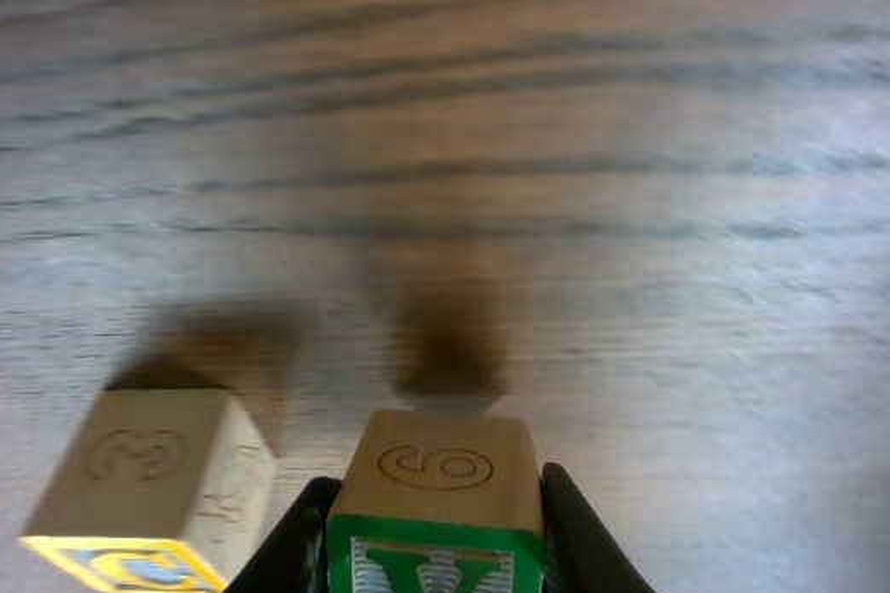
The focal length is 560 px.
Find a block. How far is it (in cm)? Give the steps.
Location: (436, 542)
Edges: (330, 514), (541, 514)
Size in the image = 541 - 330 = 211 px
Physical size: about 2.9 cm
Depth = focal length * physical size / size in the image = 560 * 2.9 / 211 = 7.7 cm
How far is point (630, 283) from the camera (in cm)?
8.0
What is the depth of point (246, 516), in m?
0.11
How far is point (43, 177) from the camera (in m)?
0.07
